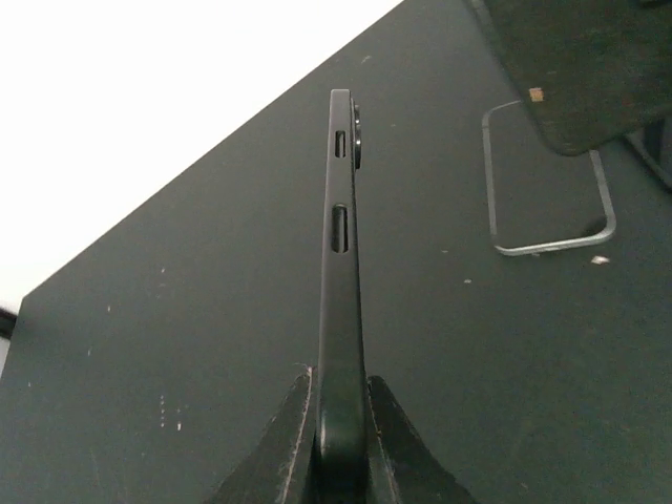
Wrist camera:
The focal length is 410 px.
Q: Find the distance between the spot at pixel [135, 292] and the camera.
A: 0.488 m
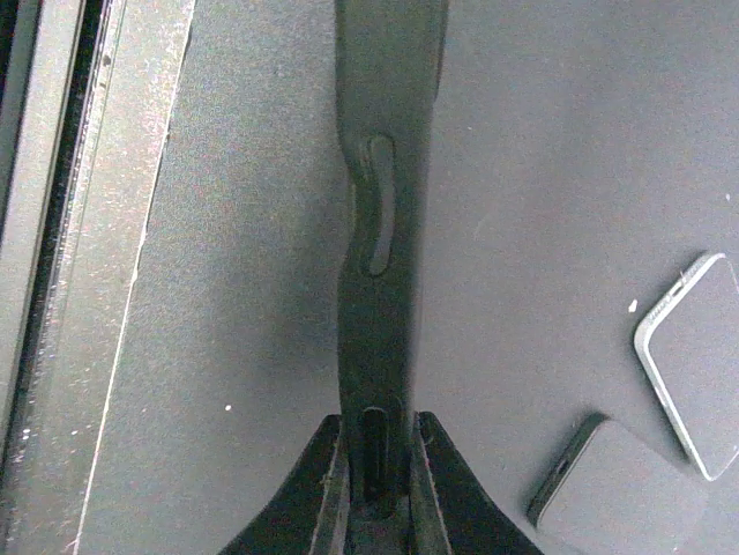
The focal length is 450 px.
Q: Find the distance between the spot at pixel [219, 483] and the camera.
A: 0.159 m
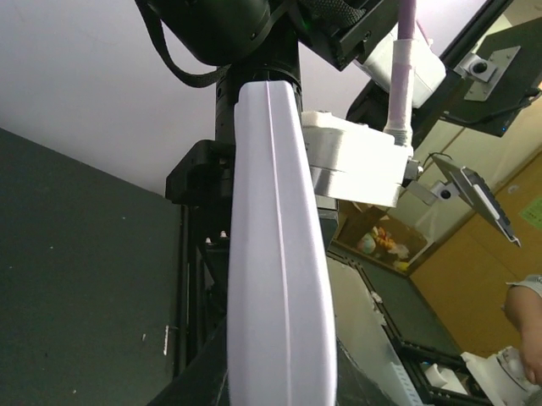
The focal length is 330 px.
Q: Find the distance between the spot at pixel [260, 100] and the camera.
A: 0.087 m
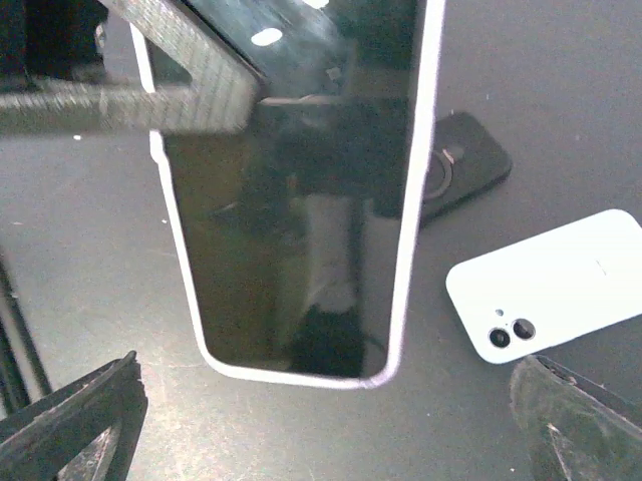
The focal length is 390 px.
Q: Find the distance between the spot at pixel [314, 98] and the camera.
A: 0.099 m
